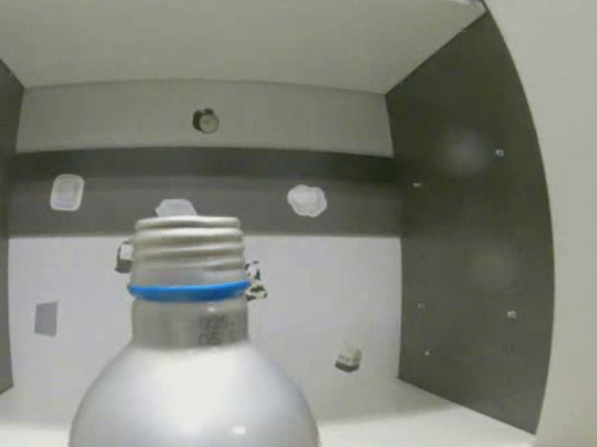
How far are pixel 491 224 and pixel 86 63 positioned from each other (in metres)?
0.469

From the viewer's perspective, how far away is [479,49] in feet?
1.232

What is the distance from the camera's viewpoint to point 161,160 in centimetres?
47.3

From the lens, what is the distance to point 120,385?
0.080 meters

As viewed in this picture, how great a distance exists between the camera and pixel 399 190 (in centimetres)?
54.5

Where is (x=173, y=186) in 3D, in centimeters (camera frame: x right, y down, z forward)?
(-13.9, -5.0, 47.1)

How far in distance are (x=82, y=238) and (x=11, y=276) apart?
9.8cm

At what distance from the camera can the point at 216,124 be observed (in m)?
0.499

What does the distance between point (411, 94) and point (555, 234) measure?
0.300 meters

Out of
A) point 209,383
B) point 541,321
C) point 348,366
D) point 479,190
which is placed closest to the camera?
point 209,383

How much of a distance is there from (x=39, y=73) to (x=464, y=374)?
23.66 inches

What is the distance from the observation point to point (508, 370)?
0.312 metres

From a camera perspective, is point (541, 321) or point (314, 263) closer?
point (541, 321)

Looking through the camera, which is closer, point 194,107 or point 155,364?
point 155,364

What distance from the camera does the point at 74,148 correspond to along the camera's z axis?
44.7 cm

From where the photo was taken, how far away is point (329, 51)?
0.465 metres

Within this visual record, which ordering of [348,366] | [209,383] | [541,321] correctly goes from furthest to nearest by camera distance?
[348,366]
[541,321]
[209,383]

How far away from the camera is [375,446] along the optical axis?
0.280 m

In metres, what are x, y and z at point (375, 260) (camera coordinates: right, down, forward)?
(0.095, 0.049, 0.521)

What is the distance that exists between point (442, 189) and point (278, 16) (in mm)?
260

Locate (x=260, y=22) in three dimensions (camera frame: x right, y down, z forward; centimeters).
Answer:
(-2.6, -23.5, 39.7)

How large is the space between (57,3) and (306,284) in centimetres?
43.1

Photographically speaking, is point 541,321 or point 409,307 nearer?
point 541,321
